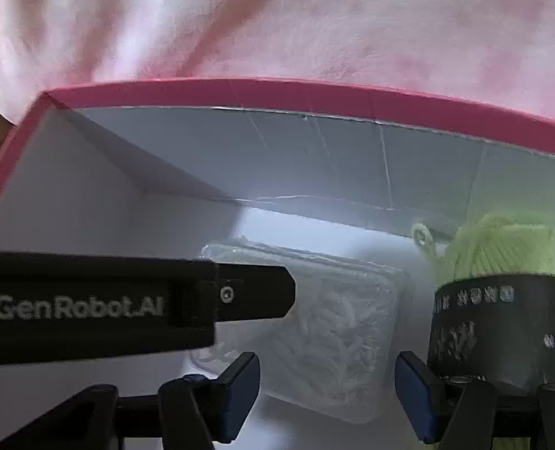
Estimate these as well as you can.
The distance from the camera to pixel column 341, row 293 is 177 millimetres.
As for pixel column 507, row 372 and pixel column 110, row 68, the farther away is pixel column 110, row 68.
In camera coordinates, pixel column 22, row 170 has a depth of 186 millimetres.
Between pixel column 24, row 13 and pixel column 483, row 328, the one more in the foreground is pixel column 483, row 328.
